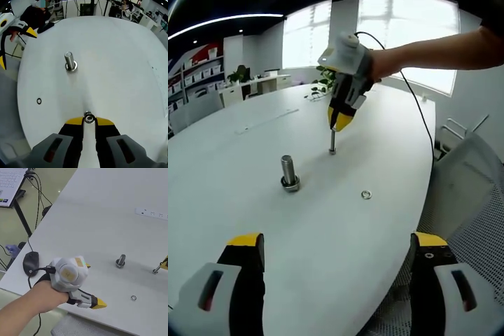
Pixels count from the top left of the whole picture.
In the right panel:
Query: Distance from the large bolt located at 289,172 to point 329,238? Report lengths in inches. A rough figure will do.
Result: 5 in or so.
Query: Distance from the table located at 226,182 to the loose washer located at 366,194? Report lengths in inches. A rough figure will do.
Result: 11 in or so.
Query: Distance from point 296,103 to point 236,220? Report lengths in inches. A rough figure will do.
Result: 27 in or so.
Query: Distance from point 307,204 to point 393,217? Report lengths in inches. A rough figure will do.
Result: 6 in or so.
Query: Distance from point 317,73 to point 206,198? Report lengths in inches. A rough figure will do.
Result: 140 in or so.
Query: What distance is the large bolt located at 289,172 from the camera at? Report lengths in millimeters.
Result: The large bolt located at 289,172 sits about 235 mm away.
